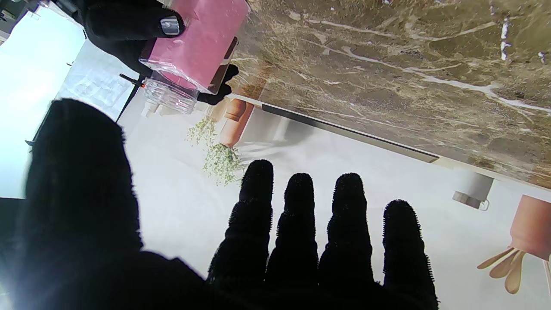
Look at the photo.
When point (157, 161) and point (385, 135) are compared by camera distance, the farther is point (157, 161).
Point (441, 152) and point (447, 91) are 8 inches apart.
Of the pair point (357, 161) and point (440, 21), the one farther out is point (357, 161).
